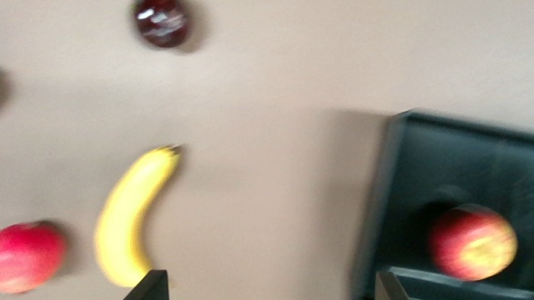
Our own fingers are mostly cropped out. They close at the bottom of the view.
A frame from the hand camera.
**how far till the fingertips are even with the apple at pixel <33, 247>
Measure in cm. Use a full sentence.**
The approach-axis offset between the TCP and the apple at pixel <33, 247> is 23.3 centimeters.

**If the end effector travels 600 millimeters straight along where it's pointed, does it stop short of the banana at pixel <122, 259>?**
No

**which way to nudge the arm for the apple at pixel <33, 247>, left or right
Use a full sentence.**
To center on the apple at pixel <33, 247>, the arm must translate left.

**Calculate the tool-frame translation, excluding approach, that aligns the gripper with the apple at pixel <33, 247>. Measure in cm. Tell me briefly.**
The gripper should go 29.0 centimeters left and 6.3 centimeters down.

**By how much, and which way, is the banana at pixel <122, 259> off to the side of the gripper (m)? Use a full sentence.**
The lateral move that lines the hand up with the banana at pixel <122, 259> is 0.193 meters left.

